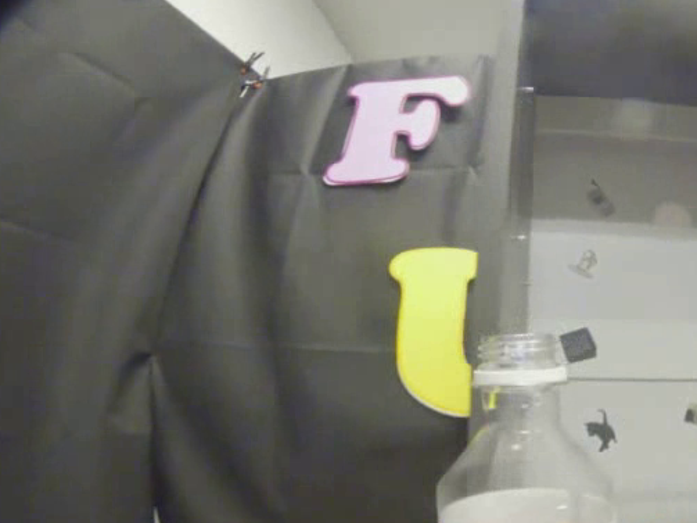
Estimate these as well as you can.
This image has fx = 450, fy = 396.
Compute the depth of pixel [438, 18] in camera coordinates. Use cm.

approx. 221.2 centimeters

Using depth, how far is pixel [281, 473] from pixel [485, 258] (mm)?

approx. 729 millimeters

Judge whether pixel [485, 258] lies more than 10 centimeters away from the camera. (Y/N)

Y

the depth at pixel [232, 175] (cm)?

approx. 105.7 centimeters

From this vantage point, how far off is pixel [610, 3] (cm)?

approx. 33.4 centimeters

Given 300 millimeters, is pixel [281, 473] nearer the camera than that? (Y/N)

N

